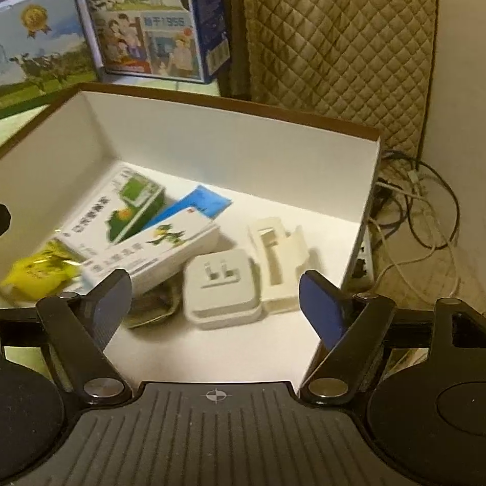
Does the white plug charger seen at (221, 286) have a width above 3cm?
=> yes
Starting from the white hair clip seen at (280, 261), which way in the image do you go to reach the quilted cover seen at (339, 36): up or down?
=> up
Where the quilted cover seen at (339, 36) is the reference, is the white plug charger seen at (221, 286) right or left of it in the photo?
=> left
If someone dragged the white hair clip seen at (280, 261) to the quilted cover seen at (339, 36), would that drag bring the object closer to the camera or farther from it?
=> farther
